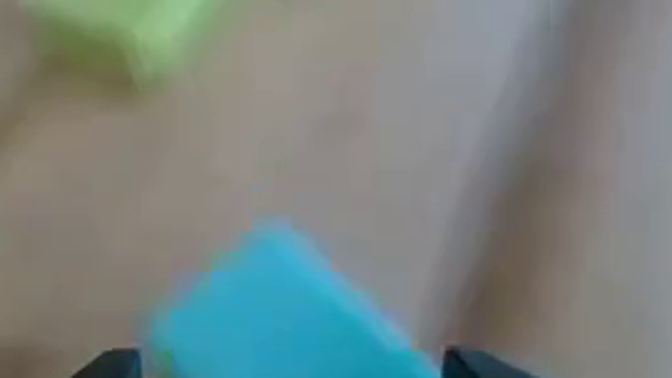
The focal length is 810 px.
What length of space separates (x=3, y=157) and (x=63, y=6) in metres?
0.032

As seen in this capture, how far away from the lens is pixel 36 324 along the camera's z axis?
133mm

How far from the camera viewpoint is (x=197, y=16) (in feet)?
0.540

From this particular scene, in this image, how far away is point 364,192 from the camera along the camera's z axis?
5.87 inches

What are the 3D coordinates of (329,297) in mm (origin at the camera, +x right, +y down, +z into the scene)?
(-1, 17, 127)

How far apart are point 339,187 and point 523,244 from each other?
0.033 meters

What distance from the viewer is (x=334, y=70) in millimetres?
165

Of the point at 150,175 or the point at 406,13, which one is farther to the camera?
the point at 406,13

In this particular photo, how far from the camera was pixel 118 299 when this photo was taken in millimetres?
136

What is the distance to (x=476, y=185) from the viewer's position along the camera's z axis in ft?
0.494

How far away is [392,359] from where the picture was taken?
4.82 inches

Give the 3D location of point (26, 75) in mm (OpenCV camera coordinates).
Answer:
(-65, -24, 164)

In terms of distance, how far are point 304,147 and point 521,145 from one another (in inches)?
1.56

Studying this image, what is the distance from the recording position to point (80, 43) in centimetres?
15.6

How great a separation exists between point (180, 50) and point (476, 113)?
0.060m

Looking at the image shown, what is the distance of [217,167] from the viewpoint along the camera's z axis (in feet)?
0.498

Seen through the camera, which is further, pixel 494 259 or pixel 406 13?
pixel 406 13

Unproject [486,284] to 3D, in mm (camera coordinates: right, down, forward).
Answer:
(25, 16, 139)

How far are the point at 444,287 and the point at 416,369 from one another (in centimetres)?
2.0

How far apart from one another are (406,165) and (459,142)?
11 mm

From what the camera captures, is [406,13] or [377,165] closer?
[377,165]
